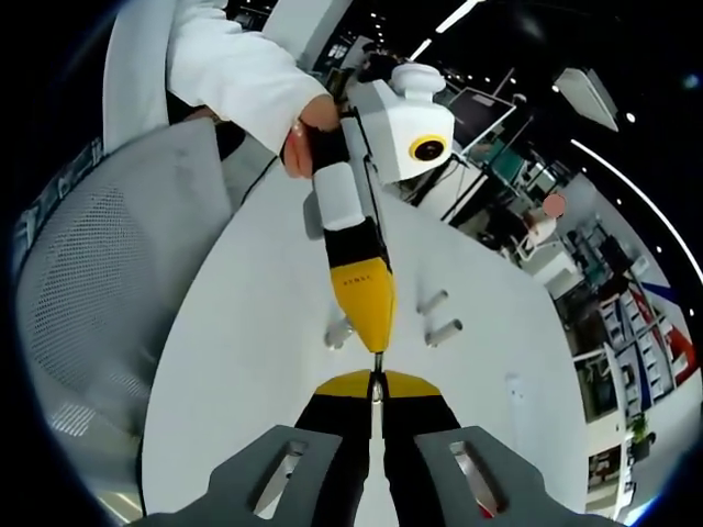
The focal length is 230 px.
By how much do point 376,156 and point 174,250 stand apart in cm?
27.0

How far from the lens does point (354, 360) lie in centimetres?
27.8

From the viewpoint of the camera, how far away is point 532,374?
429 millimetres

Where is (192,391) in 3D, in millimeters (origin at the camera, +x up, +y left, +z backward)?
(-126, 177, -164)

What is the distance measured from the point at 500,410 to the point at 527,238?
2.603m

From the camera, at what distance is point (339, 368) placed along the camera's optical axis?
0.865 ft

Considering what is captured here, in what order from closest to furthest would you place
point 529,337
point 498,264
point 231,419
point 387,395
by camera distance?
point 387,395 → point 231,419 → point 529,337 → point 498,264

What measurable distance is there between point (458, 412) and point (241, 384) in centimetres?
30.6

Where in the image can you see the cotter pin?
(377,368)

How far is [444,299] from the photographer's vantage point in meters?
0.344

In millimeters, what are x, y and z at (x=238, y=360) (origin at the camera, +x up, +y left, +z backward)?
(-100, 138, -212)

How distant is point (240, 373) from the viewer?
0.204 m

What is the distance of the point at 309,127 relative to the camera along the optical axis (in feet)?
0.458

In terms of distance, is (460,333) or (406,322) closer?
(406,322)

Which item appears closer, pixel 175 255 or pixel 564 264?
pixel 175 255

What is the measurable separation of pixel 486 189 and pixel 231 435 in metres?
2.344

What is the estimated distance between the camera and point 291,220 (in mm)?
376

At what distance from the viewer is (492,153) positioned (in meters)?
1.499
